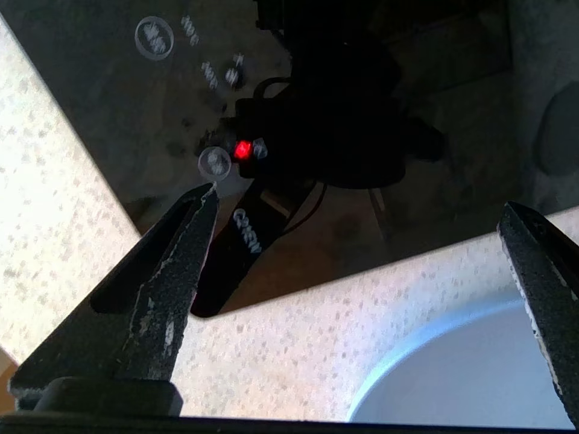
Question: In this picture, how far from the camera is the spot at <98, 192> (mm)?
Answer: Roughly 171 mm from the viewpoint.

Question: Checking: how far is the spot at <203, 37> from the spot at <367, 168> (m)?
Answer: ~0.078 m

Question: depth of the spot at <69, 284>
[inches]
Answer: Roughly 7.6 in from the viewpoint.

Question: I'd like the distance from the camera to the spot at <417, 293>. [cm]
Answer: 19.2 cm.

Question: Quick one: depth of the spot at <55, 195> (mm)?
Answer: That's 172 mm.

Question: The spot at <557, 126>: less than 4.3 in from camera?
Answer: No.

